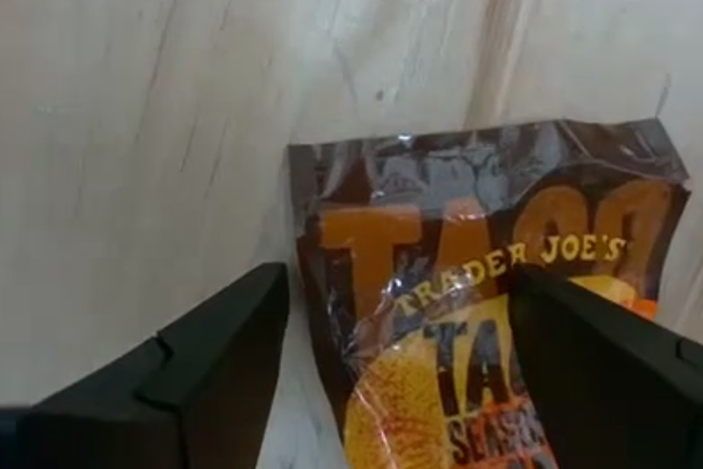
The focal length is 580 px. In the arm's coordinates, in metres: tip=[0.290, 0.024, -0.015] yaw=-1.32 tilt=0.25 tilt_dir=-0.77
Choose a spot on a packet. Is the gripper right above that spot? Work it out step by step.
Packet: pixel (426, 208)
Going straight down, the gripper lands at: (400, 285)
Offset right in the image ≈ 0.003 m
Offset up in the image ≈ 0.016 m
Image right, in the arm's axes = (cos(yaw), sin(yaw)) = (cos(-1.32), sin(-1.32)) = (0.248, -0.969)
Image up, in the arm's axes = (-sin(yaw), cos(yaw)) = (0.969, 0.248)
Move = offset right · image right + offset up · image up = 0.003 · (0.248, -0.969) + 0.016 · (0.969, 0.248) = (0.016, 0.001) m
New position = tip + move = (0.290, 0.024) + (0.016, 0.001) = (0.306, 0.025) m
Length of the move = √(0.016² + 0.001²) = 0.016 m
Lined up (within 0.02 m)? 0.016 < 0.02, so yes
